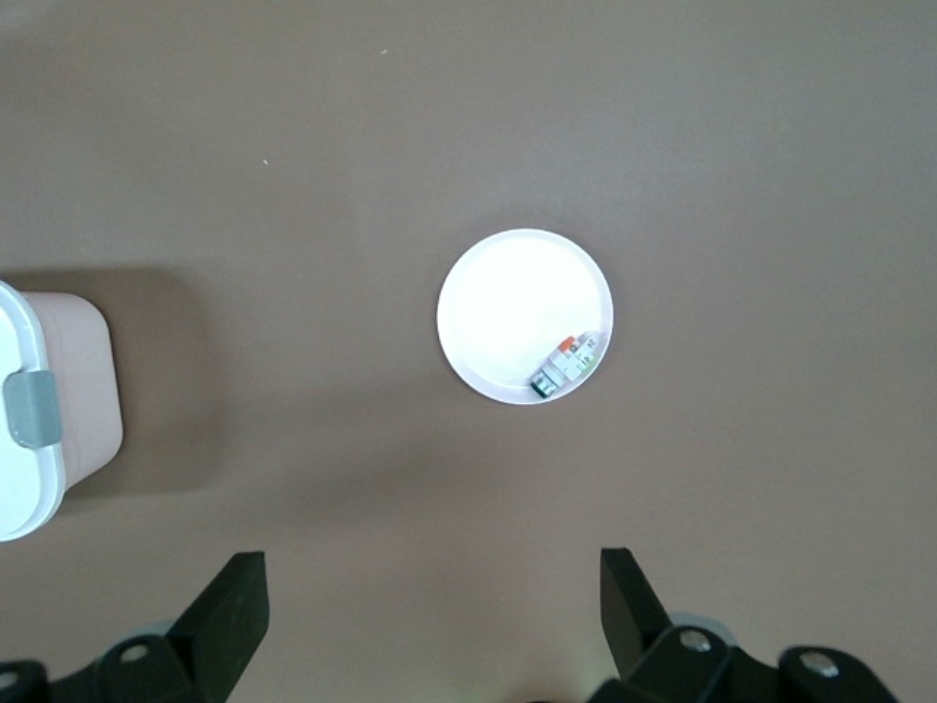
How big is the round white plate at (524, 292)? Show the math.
Real size ~ 18.6 cm
Opposite edges: (525, 229), (525, 403)
Apparent size = 403 - 229 = 174 px
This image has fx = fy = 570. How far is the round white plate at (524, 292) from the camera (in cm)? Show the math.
Depth = focal length * real size / apparent size = 570 * 18.6 / 174 = 60.9 cm
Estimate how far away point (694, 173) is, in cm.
59.0
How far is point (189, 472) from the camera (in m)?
0.65
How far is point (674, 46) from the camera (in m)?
0.57
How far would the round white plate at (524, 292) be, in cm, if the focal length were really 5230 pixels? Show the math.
Depth = focal length * real size / apparent size = 5230 * 18.6 / 174 = 559.1 cm
